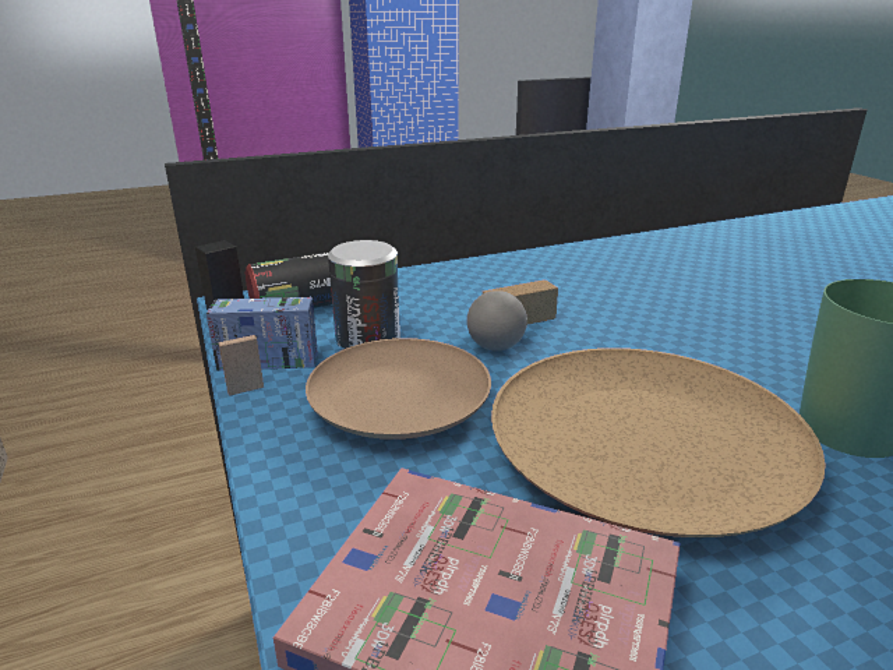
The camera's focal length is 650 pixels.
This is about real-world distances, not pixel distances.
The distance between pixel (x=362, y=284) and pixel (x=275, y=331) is 10 cm.
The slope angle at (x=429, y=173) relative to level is 90°.
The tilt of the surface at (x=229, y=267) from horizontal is 90°.
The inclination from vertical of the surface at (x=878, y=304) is 2°.
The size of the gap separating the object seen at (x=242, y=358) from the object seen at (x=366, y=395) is 5 cm.
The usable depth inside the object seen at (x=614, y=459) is 2 cm.
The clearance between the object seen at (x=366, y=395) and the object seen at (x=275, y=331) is 3 cm.
